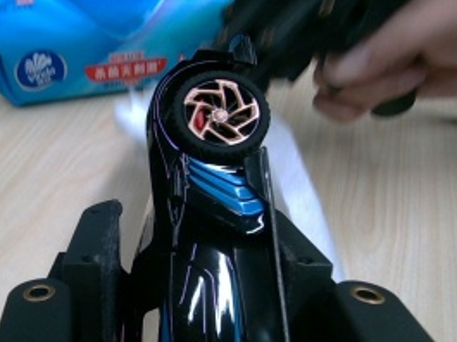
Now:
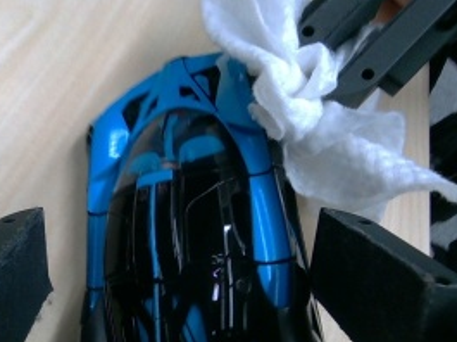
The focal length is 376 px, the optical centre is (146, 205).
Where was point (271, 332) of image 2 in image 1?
moved
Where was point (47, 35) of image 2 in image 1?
hidden
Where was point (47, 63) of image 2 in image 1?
hidden
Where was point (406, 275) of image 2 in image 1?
on the gripper
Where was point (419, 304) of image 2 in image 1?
on the gripper
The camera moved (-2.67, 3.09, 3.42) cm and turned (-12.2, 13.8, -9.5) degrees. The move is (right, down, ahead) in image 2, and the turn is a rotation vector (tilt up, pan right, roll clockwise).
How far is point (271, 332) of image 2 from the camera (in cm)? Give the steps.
In image 1: it moved, so can't triangulate
Estimated depth ≈ 8.0 cm
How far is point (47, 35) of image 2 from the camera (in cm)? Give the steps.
In image 1: hidden, so can't triangulate
Estimated depth ≈ 17.8 cm
